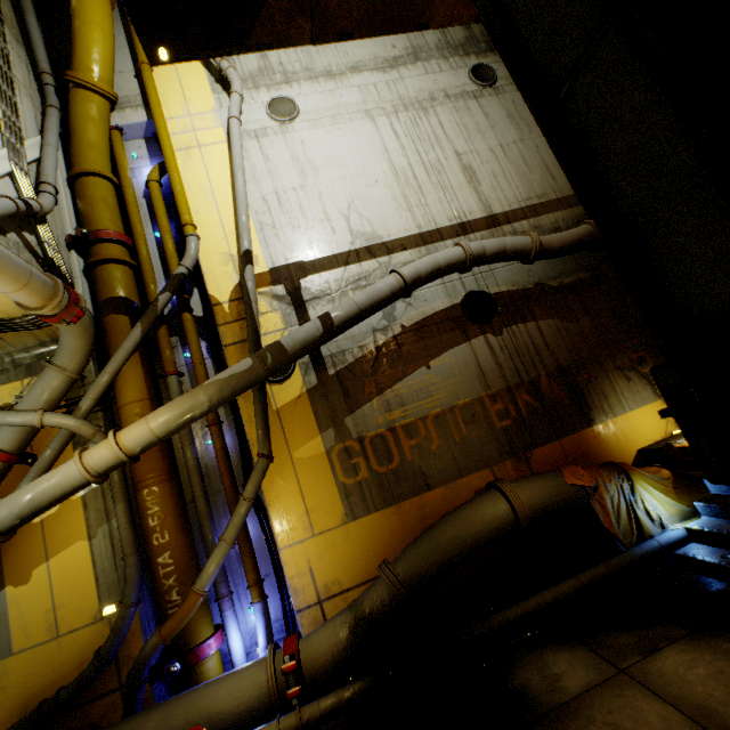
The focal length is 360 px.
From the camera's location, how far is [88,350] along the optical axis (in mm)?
6480

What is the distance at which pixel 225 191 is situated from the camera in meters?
8.38

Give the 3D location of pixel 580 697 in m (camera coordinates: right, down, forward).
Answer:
(2.25, 3.47, 3.81)

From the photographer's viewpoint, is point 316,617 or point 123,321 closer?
point 316,617

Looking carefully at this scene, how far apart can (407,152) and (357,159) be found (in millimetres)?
1317

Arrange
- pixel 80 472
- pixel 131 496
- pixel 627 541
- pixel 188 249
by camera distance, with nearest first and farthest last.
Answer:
1. pixel 80 472
2. pixel 627 541
3. pixel 131 496
4. pixel 188 249

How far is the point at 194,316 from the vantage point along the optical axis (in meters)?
8.00

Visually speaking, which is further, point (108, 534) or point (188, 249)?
point (188, 249)

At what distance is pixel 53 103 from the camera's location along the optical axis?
7.93 m

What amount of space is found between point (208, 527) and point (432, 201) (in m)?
8.59

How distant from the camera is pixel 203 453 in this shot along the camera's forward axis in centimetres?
729

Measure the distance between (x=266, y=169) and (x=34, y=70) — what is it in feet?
18.4

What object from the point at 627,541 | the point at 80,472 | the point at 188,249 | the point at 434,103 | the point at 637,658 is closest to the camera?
the point at 637,658

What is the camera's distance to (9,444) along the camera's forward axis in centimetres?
595

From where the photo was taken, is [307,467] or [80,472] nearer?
[80,472]

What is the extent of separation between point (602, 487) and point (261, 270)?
25.5ft

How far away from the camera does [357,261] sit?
27.1 feet

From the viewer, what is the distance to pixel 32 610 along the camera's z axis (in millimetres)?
5973

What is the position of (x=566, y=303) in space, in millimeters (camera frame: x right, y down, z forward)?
(4727, -1433, 8570)

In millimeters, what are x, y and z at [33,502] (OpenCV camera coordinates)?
(-4840, 2008, 5332)

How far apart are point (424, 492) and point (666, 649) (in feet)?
12.6

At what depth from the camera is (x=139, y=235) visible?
7918 millimetres

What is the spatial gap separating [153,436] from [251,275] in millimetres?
3519
